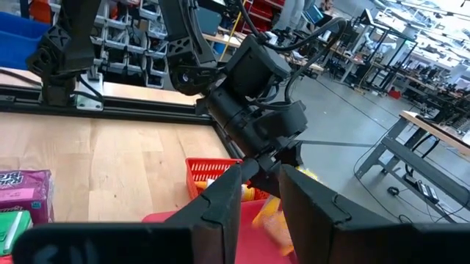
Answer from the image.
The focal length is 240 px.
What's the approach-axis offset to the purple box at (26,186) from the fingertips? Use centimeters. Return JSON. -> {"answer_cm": 9.6}
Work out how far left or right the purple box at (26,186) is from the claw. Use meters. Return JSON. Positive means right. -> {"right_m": -0.210}
